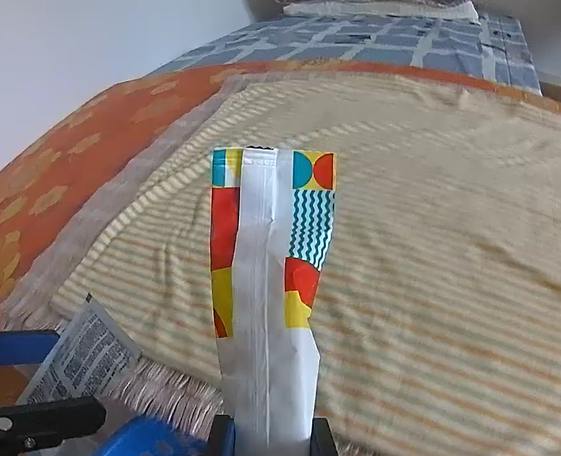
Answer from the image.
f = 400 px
The surface at (448,287) and the surface at (100,161) are 0.491 m apart.
Along the camera's viewing axis, the surface at (158,452) is 0.285 m out.
Of the surface at (249,87) and the surface at (82,185), the shallower in depth is the surface at (82,185).
Straight-line distance, the surface at (215,12) to the surface at (82,185): 1.058 m.
Checking the surface at (504,354) against the surface at (448,287), the farther from the camera turns out to be the surface at (448,287).
Measured from the camera, the surface at (100,161) is 0.534 m away.
